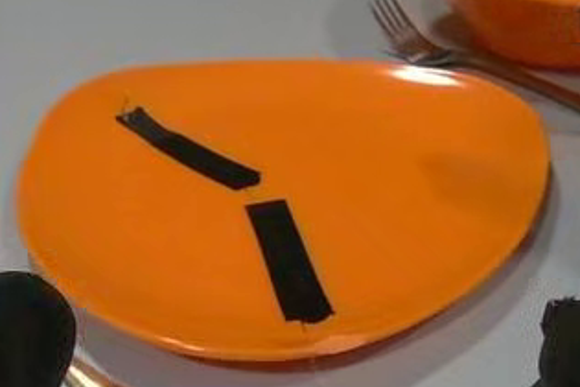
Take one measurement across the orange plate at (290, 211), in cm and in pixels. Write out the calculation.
Physical size ≈ 20.5 cm
Edge pixels: (19, 211), (536, 211)
Size in the image = 536 − 19 = 517 px
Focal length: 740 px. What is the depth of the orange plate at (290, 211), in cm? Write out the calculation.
Distance from the camera = focal length × physical size / size in the image = 740 × 20.5 / 517 = 29.3 cm
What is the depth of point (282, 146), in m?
0.350
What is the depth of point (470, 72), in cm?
40.5
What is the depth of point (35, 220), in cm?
30.0
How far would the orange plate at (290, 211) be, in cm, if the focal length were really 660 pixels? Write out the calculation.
Distance from the camera = focal length × physical size / size in the image = 660 × 20.5 / 517 = 26.2 cm
